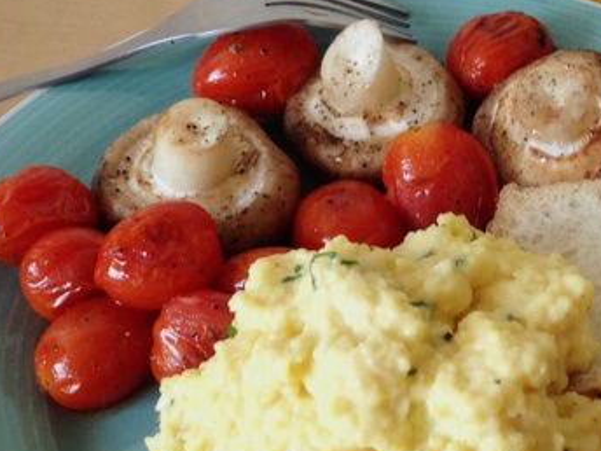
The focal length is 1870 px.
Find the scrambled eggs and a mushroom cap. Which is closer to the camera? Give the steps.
Scrambled eggs: pixel (404, 425), depth ≈ 34.2 cm
Mushroom cap: pixel (203, 172), depth ≈ 42.7 cm
Depths: 34.2 < 42.7
Closer: scrambled eggs
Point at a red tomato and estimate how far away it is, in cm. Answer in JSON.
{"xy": [28, 210], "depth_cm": 42.1}
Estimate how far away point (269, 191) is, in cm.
43.3
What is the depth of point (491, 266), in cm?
36.7
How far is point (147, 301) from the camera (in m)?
0.409
